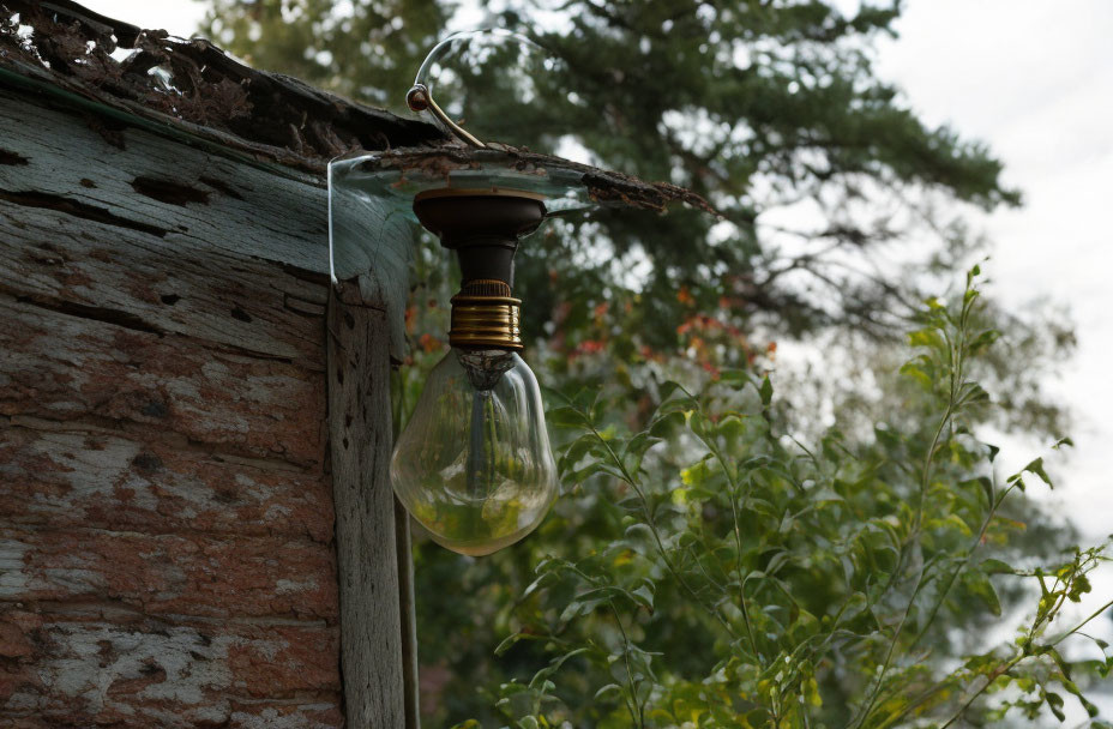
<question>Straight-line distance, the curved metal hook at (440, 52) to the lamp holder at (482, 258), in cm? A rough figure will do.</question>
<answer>17</answer>
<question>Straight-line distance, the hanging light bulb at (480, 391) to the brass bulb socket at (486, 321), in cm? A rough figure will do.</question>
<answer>4</answer>
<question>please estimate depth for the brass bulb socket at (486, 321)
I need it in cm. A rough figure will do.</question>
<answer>90</answer>
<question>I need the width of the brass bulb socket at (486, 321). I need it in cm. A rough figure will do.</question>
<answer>4</answer>
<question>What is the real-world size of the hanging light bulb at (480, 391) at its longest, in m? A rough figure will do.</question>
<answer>0.21</answer>
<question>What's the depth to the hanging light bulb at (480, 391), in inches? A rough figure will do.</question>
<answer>36</answer>
